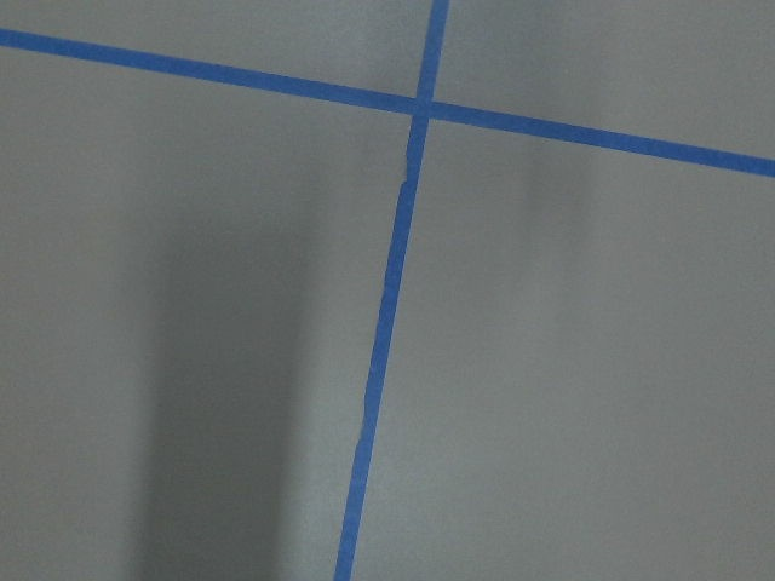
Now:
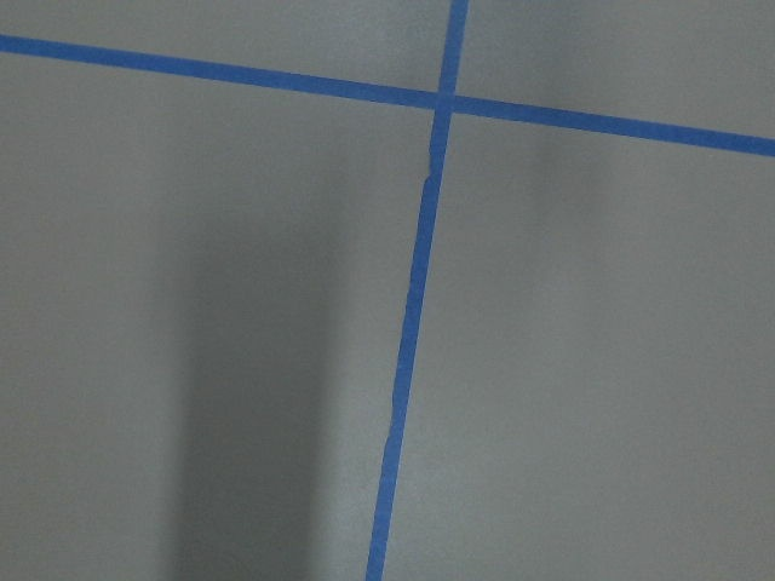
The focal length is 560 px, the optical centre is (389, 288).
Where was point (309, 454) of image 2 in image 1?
[280, 456]
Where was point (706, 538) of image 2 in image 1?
[668, 542]
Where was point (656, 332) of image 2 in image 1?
[625, 340]
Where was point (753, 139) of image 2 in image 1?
[723, 154]
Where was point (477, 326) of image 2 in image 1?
[450, 331]
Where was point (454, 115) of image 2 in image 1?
[432, 121]
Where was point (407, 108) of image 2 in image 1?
[385, 112]
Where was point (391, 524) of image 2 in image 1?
[361, 526]
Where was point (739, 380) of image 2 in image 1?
[703, 389]
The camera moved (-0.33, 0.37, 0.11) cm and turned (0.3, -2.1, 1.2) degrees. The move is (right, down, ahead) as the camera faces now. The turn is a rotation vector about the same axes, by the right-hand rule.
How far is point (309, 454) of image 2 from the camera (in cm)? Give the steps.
Same point in image 1: (280, 456)
Lens distortion: small
Corrected for the turn = (280, 456) rotated by (-0.3, 2.1, -1.2) degrees = (305, 460)
Disparity in y = 460 - 454 = 6 px, too small to triangulate
Depth by eye: about 33.9 cm
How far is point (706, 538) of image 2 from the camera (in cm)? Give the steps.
Same point in image 1: (668, 542)
Lens distortion: small
Corrected for the turn = (668, 542) rotated by (-0.3, 2.1, -1.2) degrees = (700, 544)
Disparity in x = 700 - 706 = -6 px, too small to triangulate
Depth by eye: about 33.5 cm
